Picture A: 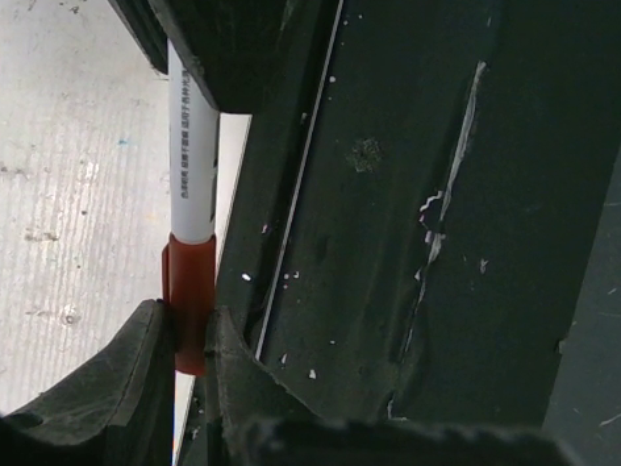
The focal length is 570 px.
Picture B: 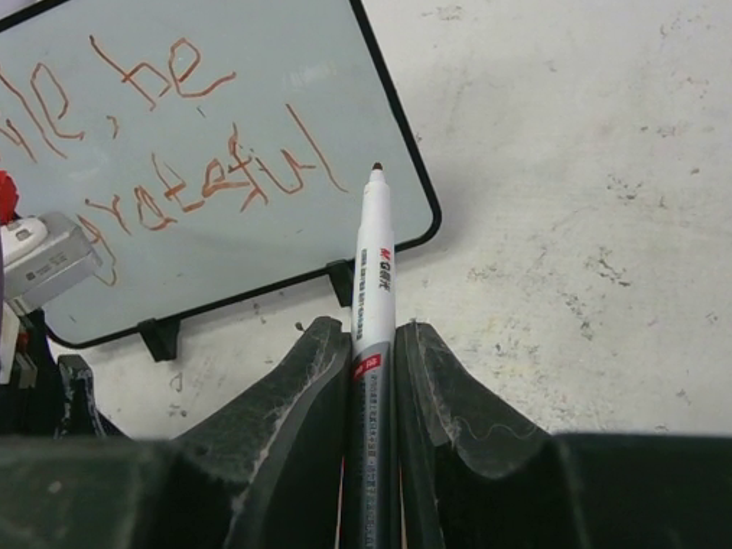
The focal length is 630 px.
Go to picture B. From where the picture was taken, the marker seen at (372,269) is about 15 cm away.
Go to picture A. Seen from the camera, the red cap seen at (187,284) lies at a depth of 13 cm.
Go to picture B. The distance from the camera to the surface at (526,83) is 45 cm.
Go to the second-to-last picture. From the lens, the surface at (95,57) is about 23 cm away.
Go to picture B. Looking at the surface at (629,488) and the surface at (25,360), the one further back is the surface at (25,360).
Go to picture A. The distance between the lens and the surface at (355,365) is 26 cm.
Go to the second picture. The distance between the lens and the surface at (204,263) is 42 cm.
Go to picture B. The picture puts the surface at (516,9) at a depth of 49 cm.
